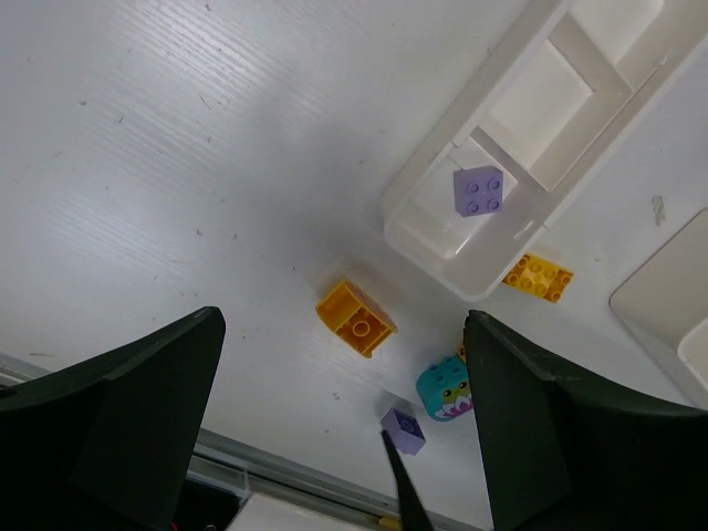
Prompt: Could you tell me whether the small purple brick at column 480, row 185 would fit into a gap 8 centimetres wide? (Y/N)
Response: Y

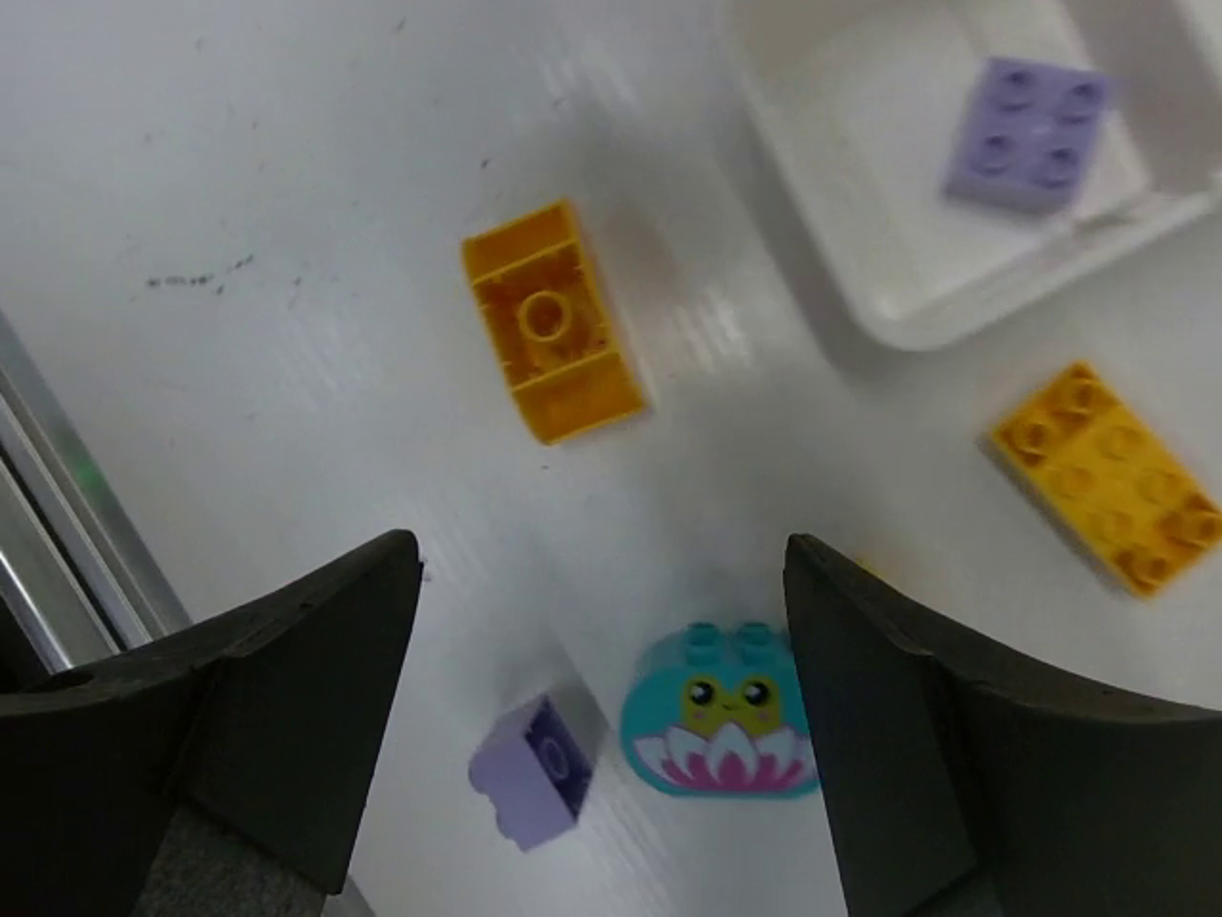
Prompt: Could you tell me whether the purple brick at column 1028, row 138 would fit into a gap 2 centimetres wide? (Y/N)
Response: N

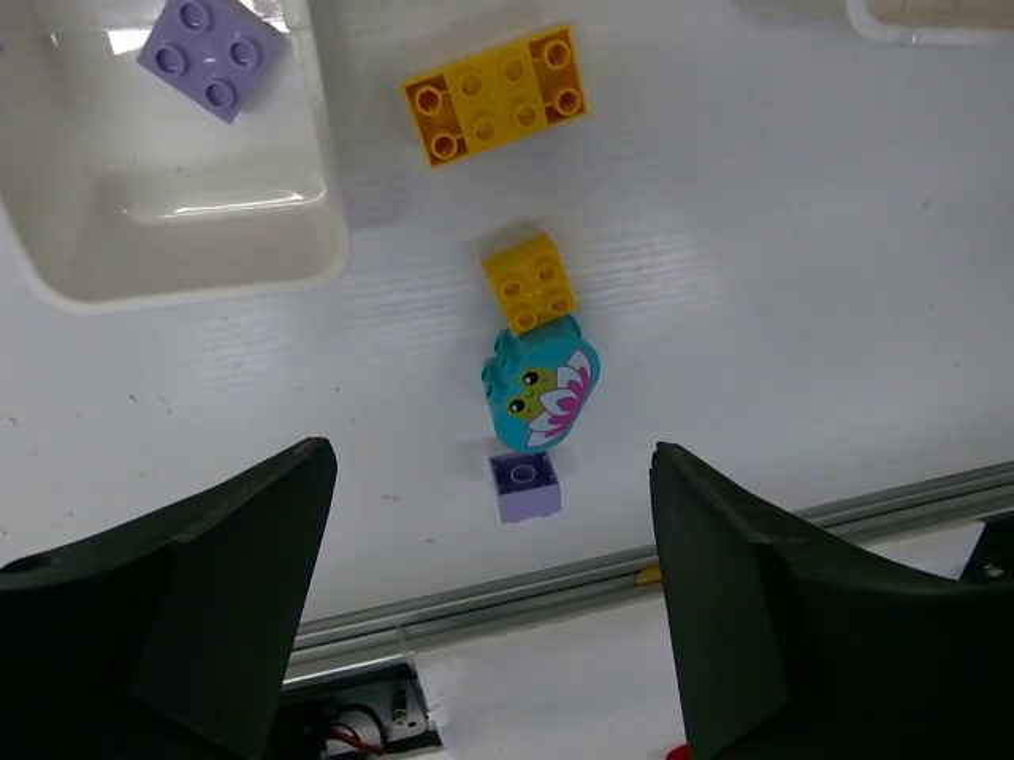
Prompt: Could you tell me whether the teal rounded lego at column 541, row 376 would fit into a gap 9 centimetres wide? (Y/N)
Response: Y

